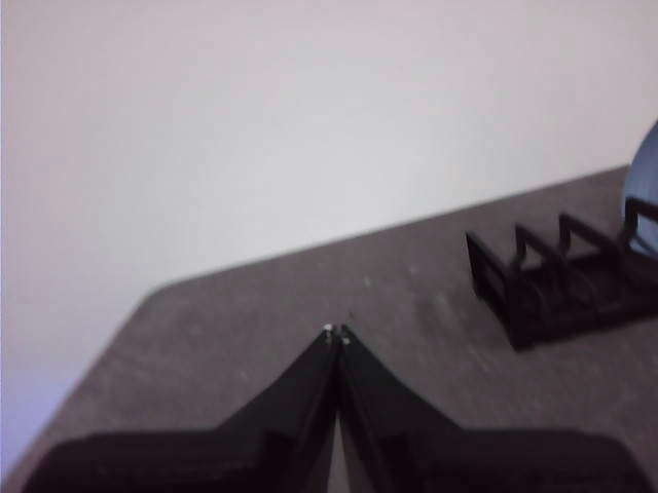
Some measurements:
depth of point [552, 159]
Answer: 30.1 in
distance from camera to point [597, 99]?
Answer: 28.9 in
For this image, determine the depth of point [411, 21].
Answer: 26.7 in
